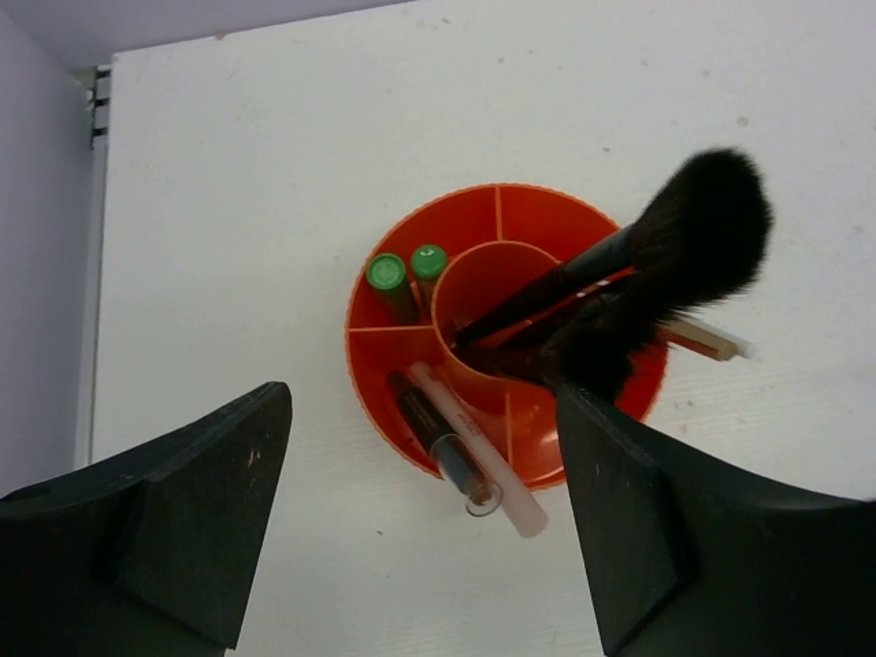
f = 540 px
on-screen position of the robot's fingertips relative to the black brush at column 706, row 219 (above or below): Below.
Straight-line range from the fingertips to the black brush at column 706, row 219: 3.6 inches.
